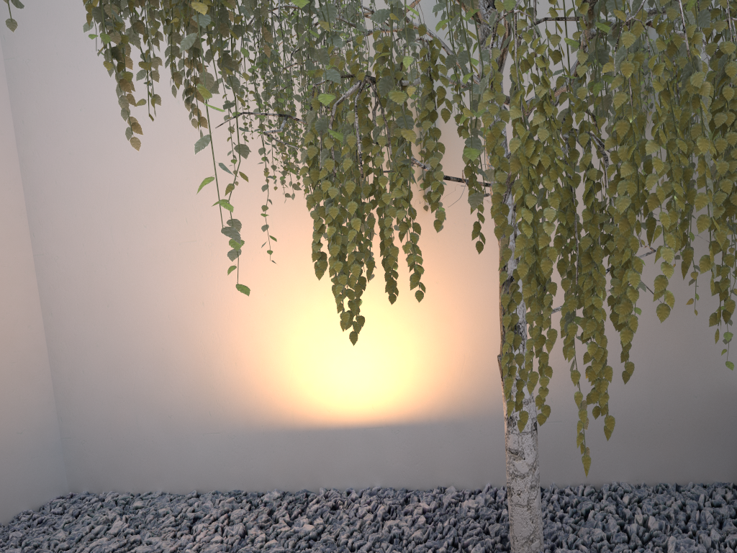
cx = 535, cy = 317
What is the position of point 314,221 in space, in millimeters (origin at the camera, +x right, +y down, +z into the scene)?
(-410, -174, 1098)

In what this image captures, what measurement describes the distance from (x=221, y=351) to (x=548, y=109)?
242cm

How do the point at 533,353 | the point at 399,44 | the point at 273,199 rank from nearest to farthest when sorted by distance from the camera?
the point at 533,353 < the point at 399,44 < the point at 273,199

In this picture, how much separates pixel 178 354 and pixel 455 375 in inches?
51.4

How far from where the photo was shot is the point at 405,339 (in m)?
2.59

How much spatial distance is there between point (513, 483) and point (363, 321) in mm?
930

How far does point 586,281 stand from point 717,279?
1.57 metres

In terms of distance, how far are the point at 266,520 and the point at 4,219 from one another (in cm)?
183

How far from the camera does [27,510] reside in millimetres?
2733

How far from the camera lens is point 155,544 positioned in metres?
2.29

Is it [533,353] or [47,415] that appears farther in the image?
[47,415]

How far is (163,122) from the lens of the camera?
264 centimetres

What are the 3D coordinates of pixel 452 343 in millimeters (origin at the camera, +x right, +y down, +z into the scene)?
(-363, 108, 2556)

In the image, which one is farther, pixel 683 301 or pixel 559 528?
pixel 683 301

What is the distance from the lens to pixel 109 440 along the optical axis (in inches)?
113

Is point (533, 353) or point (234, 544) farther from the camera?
point (234, 544)

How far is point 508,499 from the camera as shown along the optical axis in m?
2.00

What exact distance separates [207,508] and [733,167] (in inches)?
105

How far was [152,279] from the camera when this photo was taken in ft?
8.97

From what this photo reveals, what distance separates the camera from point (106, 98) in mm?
2665

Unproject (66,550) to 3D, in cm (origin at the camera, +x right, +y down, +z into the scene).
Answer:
(-182, 90, 235)

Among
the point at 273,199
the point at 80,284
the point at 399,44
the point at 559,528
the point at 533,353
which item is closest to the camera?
the point at 533,353

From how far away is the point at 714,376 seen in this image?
241cm
